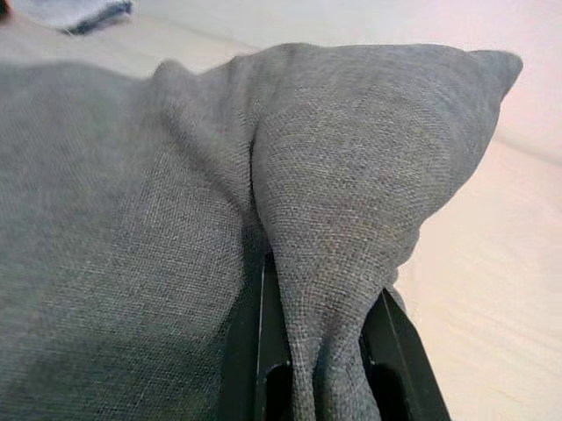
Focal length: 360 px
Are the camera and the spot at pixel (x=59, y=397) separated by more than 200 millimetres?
no
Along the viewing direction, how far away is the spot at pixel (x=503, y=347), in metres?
0.297 metres
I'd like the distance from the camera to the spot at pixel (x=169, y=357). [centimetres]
8.3 centimetres
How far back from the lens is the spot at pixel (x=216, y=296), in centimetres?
9.1 centimetres
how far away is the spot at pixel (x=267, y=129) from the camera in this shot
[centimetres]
10.6 centimetres
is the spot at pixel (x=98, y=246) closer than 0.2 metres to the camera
yes
